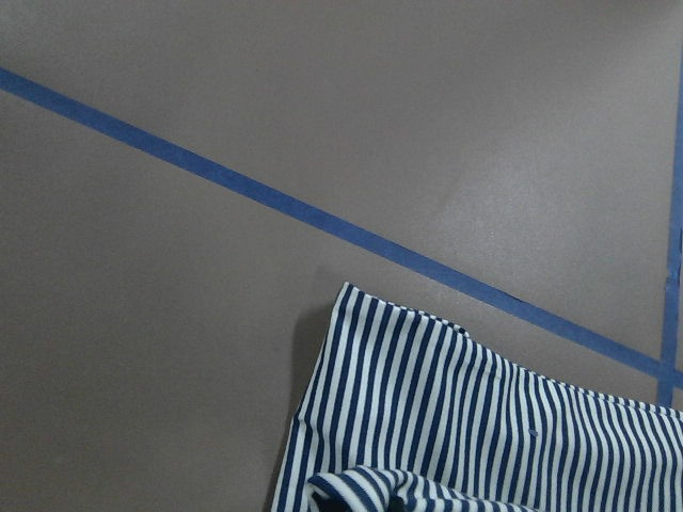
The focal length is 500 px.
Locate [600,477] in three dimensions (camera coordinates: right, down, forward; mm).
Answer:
(120, 101, 229)

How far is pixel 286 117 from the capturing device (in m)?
0.261

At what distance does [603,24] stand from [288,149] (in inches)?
10.08

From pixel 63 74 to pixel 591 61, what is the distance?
12.58 inches

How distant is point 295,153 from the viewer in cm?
25.5

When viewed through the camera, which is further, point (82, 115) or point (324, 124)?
point (324, 124)

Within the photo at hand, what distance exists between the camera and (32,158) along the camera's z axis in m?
0.222

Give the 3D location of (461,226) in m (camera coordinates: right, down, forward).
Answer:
(0.064, -0.017, 0.265)

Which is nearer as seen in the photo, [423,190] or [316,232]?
[316,232]

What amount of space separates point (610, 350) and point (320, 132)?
193mm

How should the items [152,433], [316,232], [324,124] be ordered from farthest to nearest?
[324,124], [316,232], [152,433]

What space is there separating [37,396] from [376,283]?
0.491 feet

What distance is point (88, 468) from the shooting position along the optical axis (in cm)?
18.9

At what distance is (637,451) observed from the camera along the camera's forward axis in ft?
0.780

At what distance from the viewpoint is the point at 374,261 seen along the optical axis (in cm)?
24.5

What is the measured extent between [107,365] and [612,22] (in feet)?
1.267

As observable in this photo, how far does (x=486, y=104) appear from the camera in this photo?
29.8cm

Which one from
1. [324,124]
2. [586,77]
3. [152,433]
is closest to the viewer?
[152,433]

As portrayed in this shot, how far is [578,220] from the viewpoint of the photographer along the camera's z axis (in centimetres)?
28.6

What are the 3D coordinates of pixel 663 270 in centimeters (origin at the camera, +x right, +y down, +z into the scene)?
(18.8, 0.7, 28.9)

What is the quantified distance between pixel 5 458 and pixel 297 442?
0.109 meters

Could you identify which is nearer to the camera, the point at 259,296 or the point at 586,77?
the point at 259,296

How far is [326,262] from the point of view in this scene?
239 mm
